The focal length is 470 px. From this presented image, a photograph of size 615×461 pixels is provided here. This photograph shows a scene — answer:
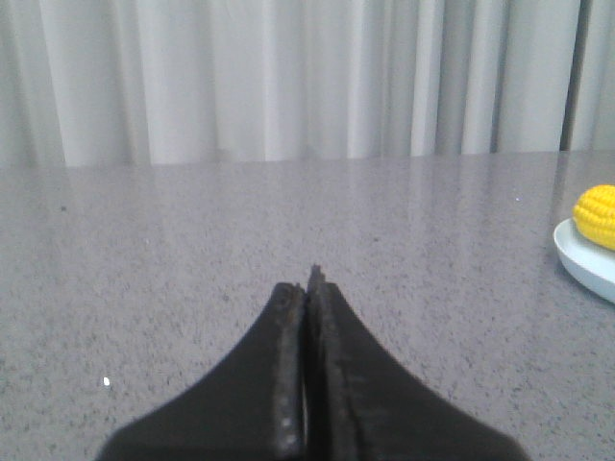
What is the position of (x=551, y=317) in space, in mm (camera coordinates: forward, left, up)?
(305, -156, -70)

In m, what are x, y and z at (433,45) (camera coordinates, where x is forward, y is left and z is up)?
(0.706, -0.187, 0.244)

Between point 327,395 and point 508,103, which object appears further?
point 508,103

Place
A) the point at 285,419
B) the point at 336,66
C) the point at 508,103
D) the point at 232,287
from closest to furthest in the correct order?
the point at 285,419
the point at 232,287
the point at 336,66
the point at 508,103

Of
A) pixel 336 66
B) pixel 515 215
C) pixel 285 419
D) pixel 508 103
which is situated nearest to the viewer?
pixel 285 419

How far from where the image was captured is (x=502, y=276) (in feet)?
1.181

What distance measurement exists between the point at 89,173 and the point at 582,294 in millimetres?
648

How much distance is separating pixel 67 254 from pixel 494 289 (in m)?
0.359

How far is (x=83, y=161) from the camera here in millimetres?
729

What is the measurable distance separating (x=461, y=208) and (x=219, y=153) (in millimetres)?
405

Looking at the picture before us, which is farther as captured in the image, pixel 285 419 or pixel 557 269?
pixel 557 269

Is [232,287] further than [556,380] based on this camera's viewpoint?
Yes

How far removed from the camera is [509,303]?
322mm

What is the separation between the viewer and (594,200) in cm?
38.7

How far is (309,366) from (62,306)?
11.54 inches

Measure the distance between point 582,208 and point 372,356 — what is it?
378 mm

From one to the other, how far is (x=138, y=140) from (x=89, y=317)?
1.551ft

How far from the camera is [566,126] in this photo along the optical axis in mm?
775

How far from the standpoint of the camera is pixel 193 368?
26.5 centimetres

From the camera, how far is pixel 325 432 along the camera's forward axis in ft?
0.252

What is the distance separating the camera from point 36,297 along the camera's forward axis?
348 mm

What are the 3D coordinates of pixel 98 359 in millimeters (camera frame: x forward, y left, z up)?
(276, 122, -87)

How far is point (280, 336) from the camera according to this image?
91 mm
